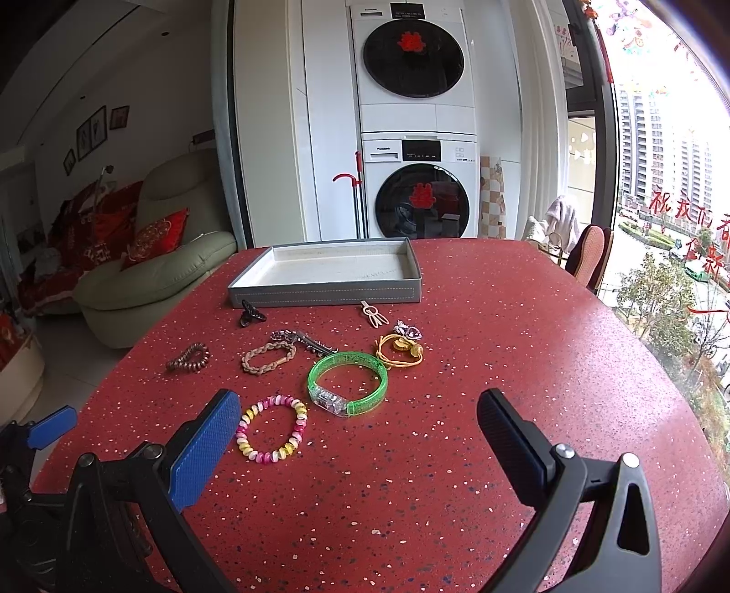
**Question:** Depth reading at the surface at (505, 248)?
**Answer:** about 57.7 centimetres

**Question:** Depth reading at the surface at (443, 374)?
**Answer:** about 26.6 centimetres

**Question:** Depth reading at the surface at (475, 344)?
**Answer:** about 29.9 centimetres

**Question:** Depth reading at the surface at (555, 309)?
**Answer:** about 34.4 centimetres

